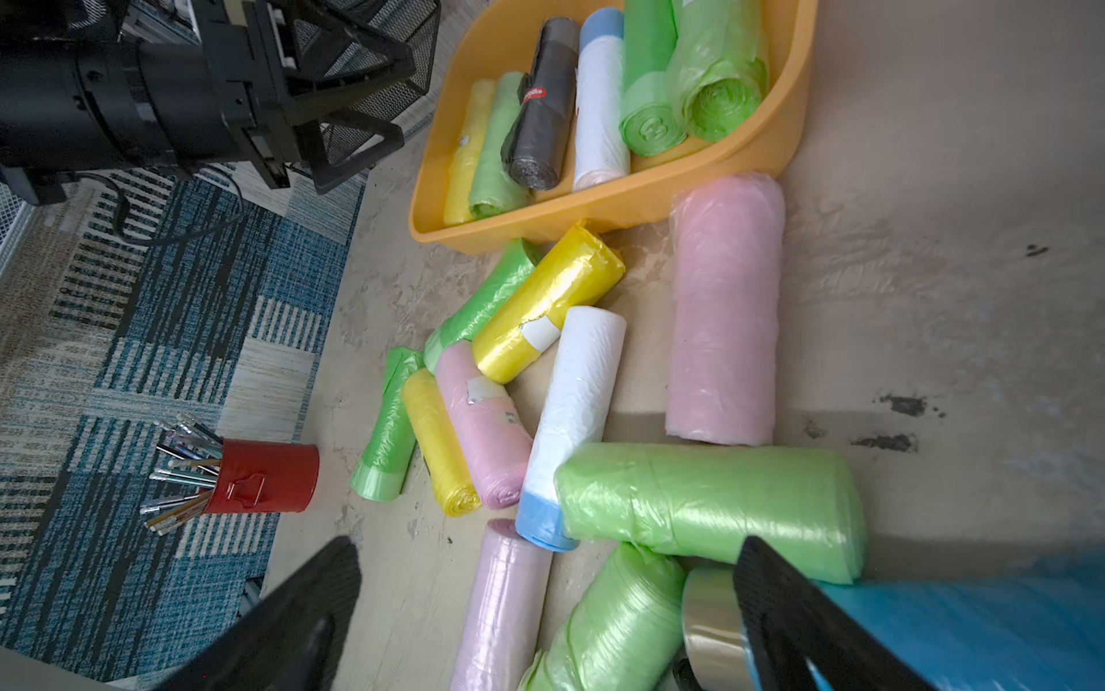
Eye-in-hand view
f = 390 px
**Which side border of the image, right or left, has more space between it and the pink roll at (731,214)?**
left

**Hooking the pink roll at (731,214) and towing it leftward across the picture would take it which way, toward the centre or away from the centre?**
toward the centre

